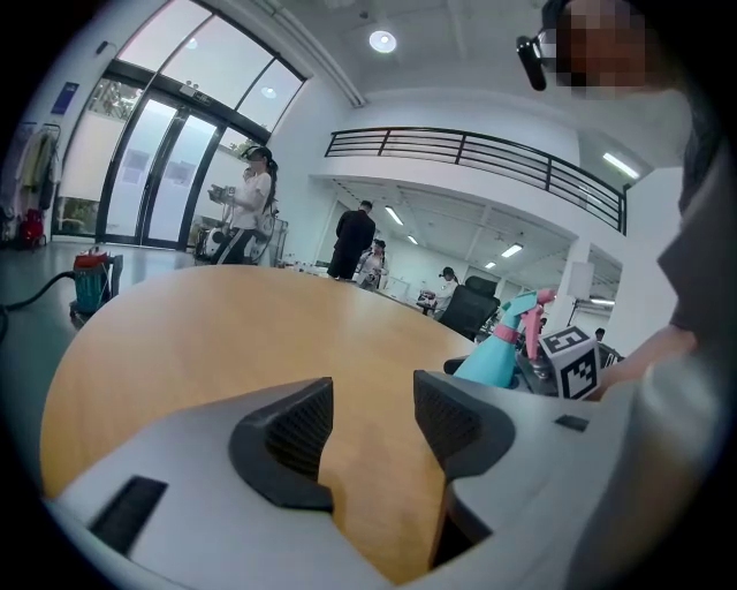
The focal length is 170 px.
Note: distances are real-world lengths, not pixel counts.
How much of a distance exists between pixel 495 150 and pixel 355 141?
2.706 metres

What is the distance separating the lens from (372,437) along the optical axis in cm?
14.0

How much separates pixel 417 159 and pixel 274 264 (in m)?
3.446

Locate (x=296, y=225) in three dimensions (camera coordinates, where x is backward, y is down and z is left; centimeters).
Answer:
(-368.3, -153.6, 169.6)

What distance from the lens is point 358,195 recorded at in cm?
447.7

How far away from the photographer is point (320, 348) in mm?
259

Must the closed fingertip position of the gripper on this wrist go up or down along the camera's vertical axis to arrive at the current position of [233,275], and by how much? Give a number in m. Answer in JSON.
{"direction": "up", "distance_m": 0.095}

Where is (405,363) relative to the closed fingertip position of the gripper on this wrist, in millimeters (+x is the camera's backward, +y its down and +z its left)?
(-196, 80, -58)

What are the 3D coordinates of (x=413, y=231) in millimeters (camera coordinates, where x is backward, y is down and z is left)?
(-5101, -1877, -1343)

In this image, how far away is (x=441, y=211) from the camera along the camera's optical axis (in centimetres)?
337.9

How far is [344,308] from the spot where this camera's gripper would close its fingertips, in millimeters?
390

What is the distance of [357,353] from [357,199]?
18.119ft

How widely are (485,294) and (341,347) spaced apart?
1667 millimetres

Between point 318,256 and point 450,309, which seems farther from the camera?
point 318,256

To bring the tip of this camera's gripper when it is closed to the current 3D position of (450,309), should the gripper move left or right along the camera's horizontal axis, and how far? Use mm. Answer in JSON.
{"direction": "right", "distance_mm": 808}

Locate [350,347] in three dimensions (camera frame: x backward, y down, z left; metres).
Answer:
(-0.295, 0.097, 0.034)

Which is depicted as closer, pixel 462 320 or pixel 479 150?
pixel 462 320

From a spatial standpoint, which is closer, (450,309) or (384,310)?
(384,310)

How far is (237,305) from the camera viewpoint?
0.269 m

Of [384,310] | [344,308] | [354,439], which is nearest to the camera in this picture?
[354,439]

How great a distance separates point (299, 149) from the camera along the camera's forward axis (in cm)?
286.8

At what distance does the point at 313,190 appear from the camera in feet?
11.967

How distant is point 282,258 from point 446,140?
4.013m

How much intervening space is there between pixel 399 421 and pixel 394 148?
3.764 meters

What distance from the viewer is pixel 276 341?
0.230 metres

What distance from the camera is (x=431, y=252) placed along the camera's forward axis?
542.4cm

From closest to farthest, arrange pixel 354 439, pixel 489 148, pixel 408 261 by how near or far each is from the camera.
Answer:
1. pixel 354 439
2. pixel 489 148
3. pixel 408 261
